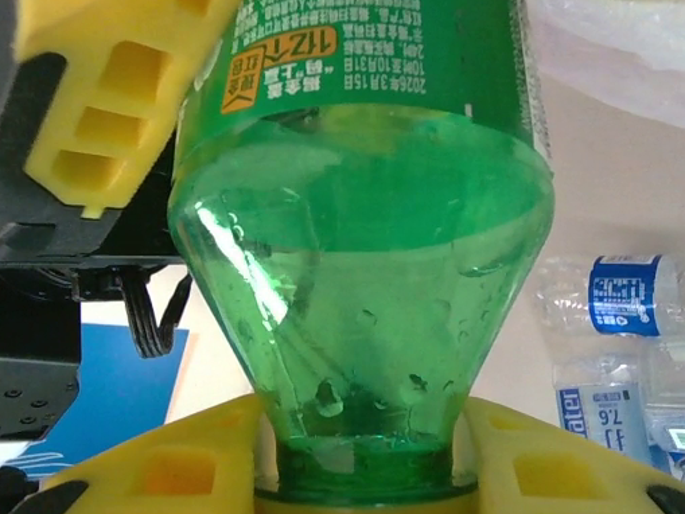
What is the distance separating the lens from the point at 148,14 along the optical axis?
0.07m

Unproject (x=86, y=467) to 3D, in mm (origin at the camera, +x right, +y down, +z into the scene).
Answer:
(-32, 27, 69)

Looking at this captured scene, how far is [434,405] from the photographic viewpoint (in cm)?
7.5

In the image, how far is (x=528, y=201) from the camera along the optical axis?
0.07 metres

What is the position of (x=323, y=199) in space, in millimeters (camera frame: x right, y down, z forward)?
(-2, -7, 67)

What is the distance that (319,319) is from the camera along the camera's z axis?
7.1 centimetres

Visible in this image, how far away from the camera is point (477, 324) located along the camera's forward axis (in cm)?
7.5

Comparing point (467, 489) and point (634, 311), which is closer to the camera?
point (467, 489)

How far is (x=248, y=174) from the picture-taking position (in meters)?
0.07

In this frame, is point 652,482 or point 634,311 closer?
point 652,482

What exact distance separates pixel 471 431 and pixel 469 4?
0.205ft

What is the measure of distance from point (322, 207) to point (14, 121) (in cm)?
4.8

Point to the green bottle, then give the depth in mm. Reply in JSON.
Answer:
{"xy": [362, 222], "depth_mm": 67}

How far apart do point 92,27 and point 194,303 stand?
69.0cm

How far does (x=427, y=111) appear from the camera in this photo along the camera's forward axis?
6.5 cm

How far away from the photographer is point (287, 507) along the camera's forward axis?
2.88 inches
